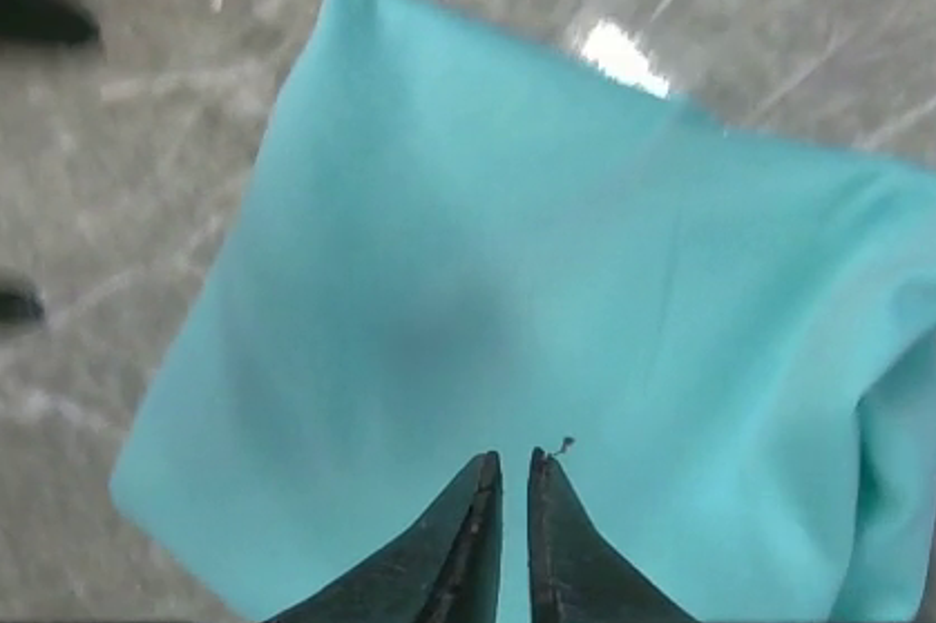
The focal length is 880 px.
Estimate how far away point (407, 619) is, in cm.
8.0
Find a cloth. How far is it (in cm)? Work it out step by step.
Position in the image: (550, 260)
Endpoints: (184, 321), (926, 574)
Apparent size = sqrt((926 - 184)**2 + (574 - 321)**2) = 784 px
Physical size ~ 23.1 cm
Depth = focal length * physical size / apparent size = 880 * 23.1 / 784 = 25.9 cm
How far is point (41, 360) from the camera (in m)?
0.36
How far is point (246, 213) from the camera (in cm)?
28.6
